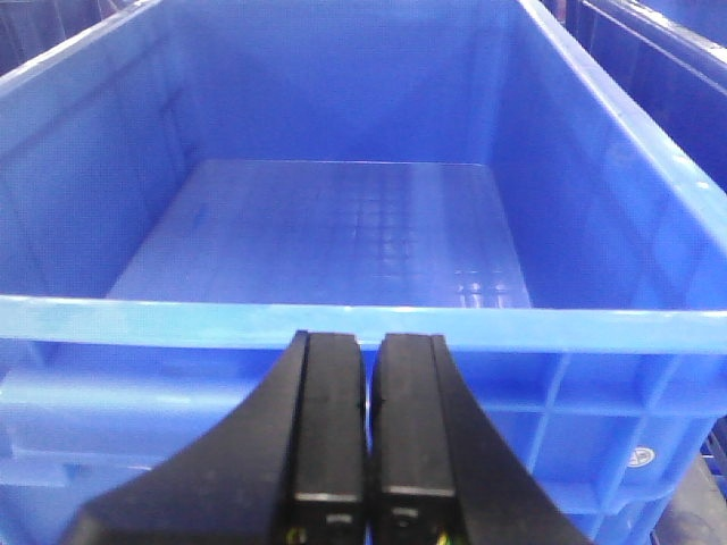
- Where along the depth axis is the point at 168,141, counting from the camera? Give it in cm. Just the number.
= 48.3
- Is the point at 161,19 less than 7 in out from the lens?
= no
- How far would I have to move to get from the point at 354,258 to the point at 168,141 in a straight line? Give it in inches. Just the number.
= 7.6
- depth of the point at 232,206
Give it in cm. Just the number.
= 49.7
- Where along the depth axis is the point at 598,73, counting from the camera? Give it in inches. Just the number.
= 12.2
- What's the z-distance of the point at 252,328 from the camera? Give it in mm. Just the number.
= 139
